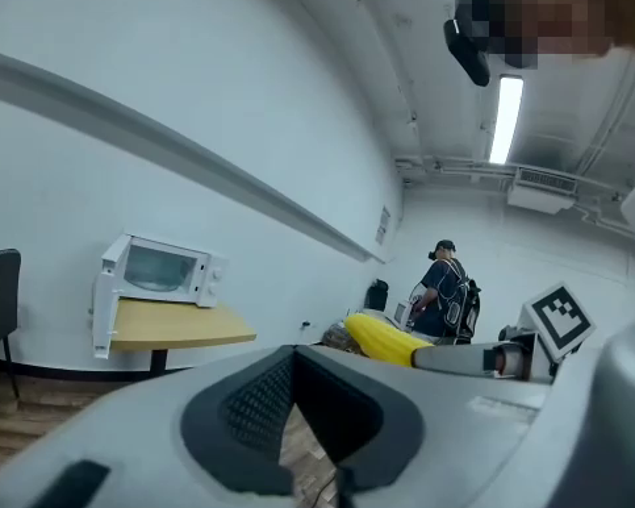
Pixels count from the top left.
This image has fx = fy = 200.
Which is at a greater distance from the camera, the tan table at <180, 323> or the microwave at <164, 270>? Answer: The microwave, I'd say.
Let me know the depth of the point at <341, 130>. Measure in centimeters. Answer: Approximately 178.0 centimeters.
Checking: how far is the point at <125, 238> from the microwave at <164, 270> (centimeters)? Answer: Straight line: 47.2 centimeters.
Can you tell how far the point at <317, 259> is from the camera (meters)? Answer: Approximately 2.149 meters.
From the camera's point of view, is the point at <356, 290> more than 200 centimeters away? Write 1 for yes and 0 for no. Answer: 1
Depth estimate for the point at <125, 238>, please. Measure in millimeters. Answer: About 455 millimeters.
